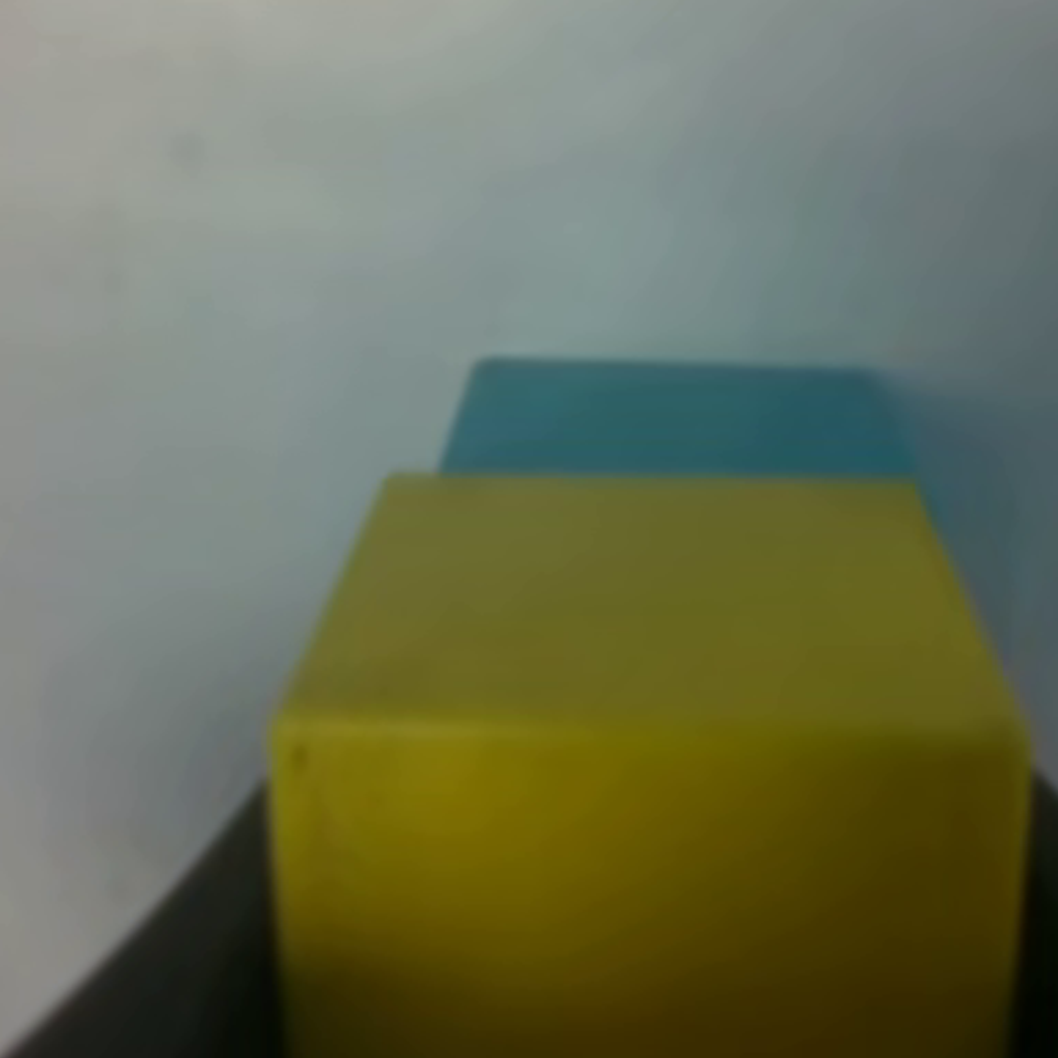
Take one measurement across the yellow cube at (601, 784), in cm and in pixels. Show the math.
True size ≈ 4.3 cm
Edge pixels: (273, 784), (1029, 784)
Size in pixels = 1029 − 273 = 756 px
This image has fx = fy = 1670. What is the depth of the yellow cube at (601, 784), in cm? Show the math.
Distance = focal length × true size ÷ size in pixels = 1670 × 4.3 ÷ 756 = 9.5 cm
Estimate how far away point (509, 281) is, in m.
0.165
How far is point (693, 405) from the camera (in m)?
0.158
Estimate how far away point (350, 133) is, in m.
0.162
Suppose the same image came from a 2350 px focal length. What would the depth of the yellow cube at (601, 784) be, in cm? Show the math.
Distance = focal length × true size ÷ size in pixels = 2350 × 4.3 ÷ 756 = 13.4 cm
